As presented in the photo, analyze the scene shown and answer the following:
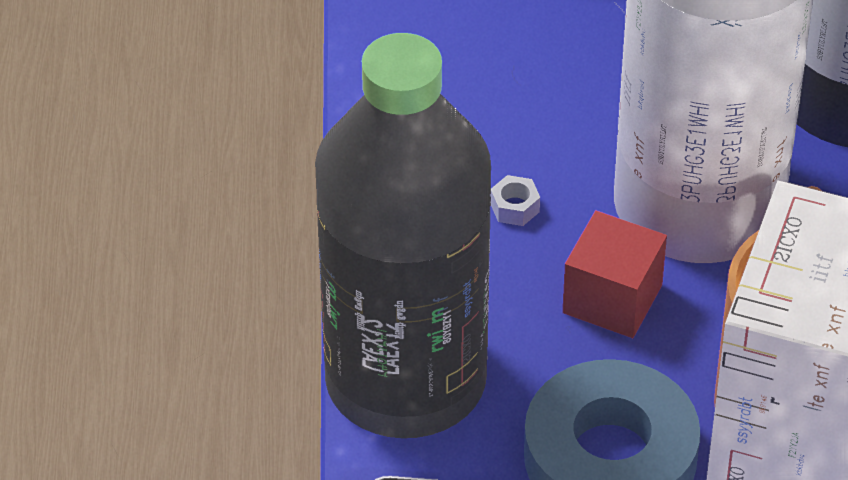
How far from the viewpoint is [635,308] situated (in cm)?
124.7

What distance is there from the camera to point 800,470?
1.055m

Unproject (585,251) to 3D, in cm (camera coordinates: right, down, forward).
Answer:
(6.8, 0.5, 125.1)

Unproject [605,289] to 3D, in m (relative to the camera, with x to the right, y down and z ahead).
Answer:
(0.076, 0.021, 1.247)

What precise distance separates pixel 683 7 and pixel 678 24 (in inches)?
0.41

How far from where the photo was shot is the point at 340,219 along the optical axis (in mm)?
1138

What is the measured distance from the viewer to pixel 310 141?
2.306 meters

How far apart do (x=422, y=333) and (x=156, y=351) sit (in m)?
1.015

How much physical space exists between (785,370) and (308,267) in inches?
48.24

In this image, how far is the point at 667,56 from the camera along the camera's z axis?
1.202 meters

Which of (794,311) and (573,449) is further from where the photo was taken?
(573,449)

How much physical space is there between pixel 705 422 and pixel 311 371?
3.108ft

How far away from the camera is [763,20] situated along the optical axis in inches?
46.41

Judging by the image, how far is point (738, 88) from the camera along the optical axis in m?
1.206

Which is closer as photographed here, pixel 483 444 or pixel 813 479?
pixel 813 479

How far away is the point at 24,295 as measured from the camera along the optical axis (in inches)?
86.88

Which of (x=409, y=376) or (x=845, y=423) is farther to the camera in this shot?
(x=409, y=376)
